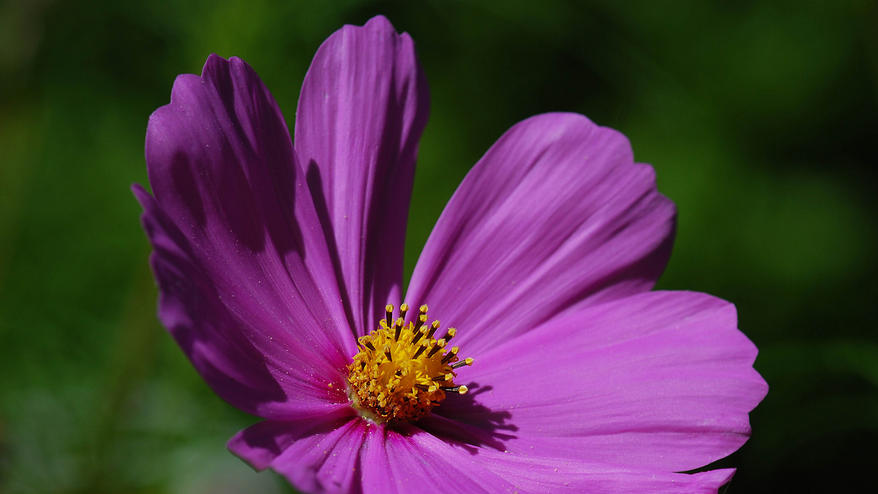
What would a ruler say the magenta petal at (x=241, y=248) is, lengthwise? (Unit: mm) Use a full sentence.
The real-world length of the magenta petal at (x=241, y=248) comes to approximately 34 millimetres.
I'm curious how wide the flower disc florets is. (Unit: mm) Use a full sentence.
The physical width of the flower disc florets comes out to 14 millimetres.
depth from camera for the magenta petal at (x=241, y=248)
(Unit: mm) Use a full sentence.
From the viewpoint of this photo, the magenta petal at (x=241, y=248) is 122 millimetres away.
